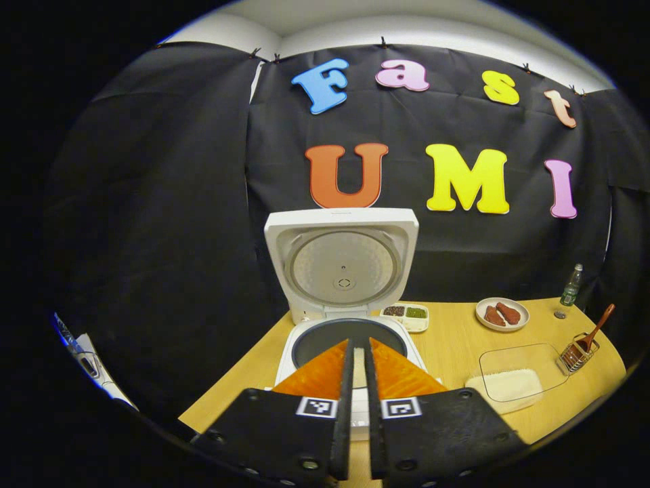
Pixel (254, 98) sits 0.763 meters from the camera.
In this image, pixel (482, 232) is behind pixel (310, 402) by roughly 0.608 meters.
The distance between the lens and pixel (350, 315) is 0.407 meters.
For pixel (499, 144) versus pixel (259, 289), the deeper object is pixel (259, 289).
Pixel (263, 194) sits 0.867 meters from the camera.
The vector from pixel (310, 402) to pixel (499, 144) has a length of 1.005 meters.
